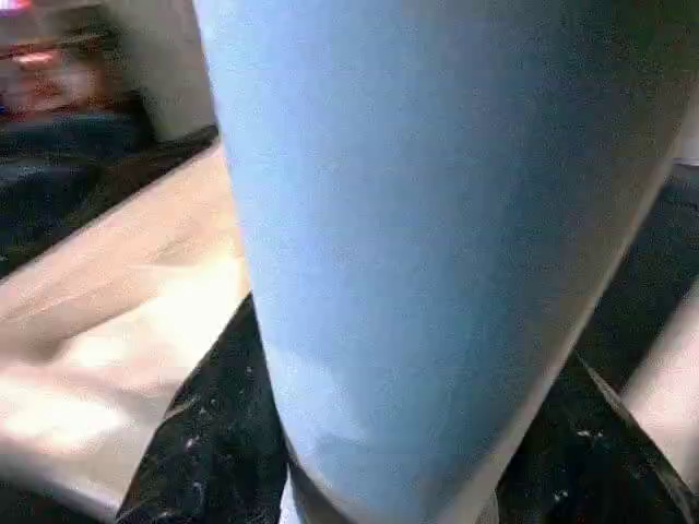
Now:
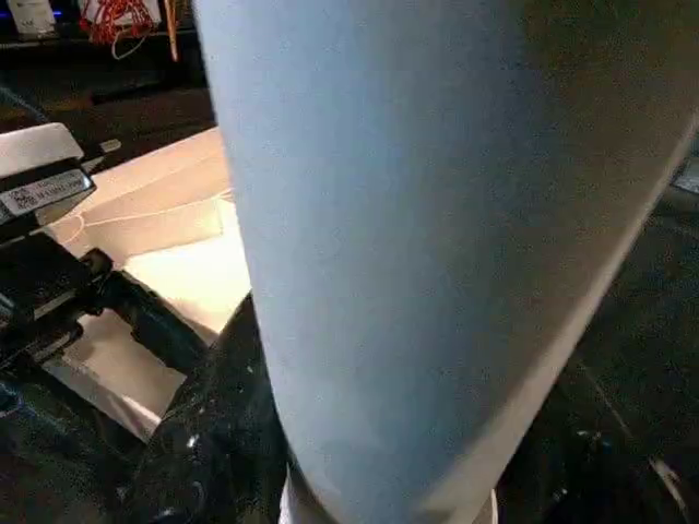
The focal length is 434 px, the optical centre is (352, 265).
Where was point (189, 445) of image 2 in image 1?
on the gripper
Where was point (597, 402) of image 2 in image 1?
on the gripper
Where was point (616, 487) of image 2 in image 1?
on the gripper
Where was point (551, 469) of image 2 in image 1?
on the gripper
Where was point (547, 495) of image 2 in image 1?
on the gripper
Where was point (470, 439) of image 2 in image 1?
on the gripper
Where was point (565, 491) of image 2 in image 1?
on the gripper
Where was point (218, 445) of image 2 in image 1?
on the gripper
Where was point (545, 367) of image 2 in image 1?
on the gripper
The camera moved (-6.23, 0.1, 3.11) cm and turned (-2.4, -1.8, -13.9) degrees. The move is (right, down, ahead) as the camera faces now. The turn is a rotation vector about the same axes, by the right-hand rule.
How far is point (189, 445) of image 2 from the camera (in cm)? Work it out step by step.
Same point in image 1: it moves with the camera, so can't triangulate
Depth ≈ 5.9 cm
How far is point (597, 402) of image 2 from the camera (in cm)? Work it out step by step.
Same point in image 1: it moves with the camera, so can't triangulate
Depth ≈ 7.0 cm
